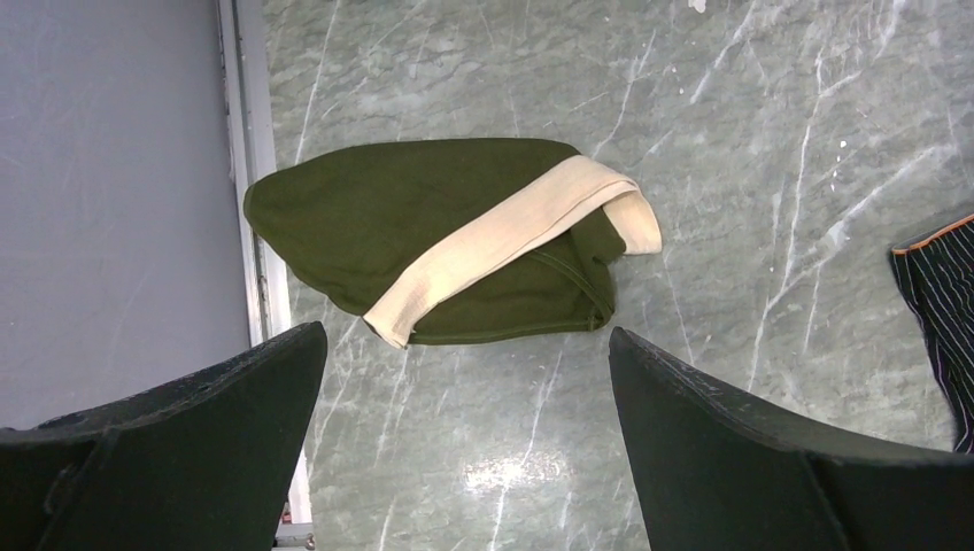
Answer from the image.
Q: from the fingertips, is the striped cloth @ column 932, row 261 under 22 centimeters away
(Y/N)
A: N.
